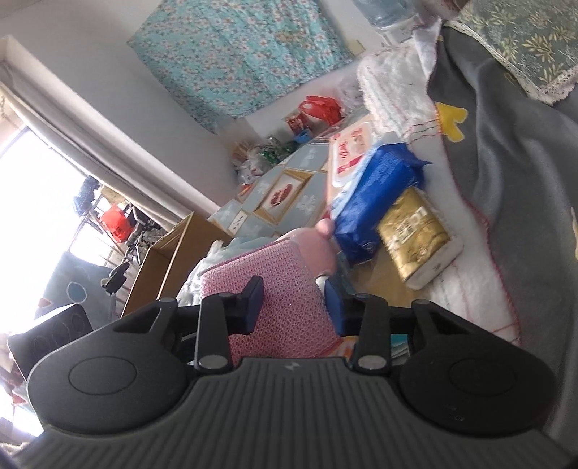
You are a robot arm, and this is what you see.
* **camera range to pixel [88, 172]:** 157.2 centimeters
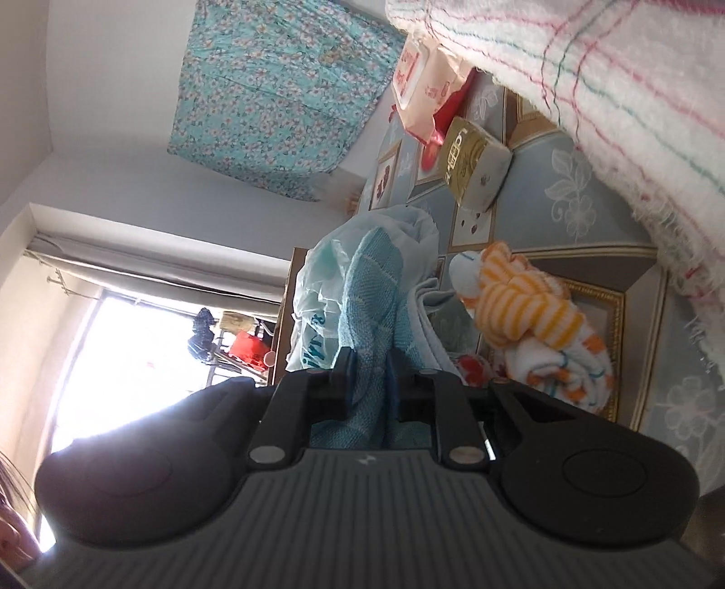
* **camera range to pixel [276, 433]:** 6.5 centimeters
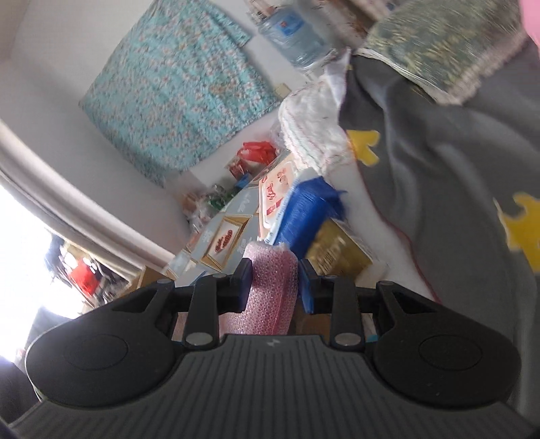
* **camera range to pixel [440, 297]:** 14.3 centimeters
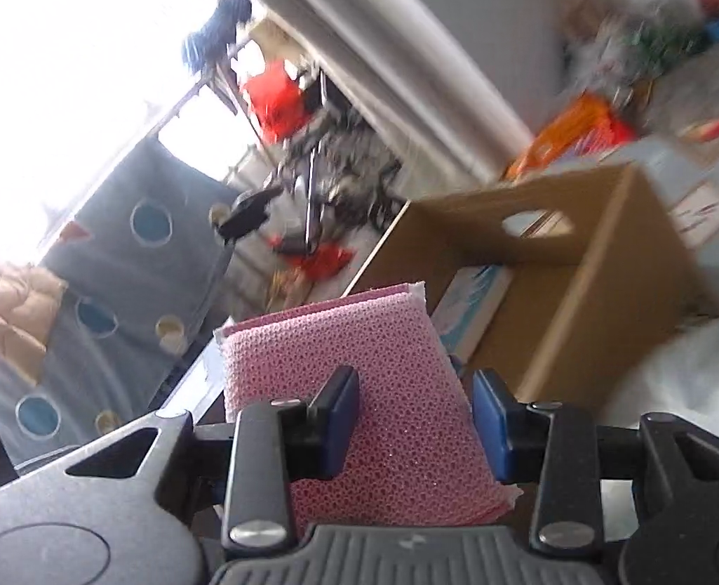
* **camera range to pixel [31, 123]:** 228.1 centimeters
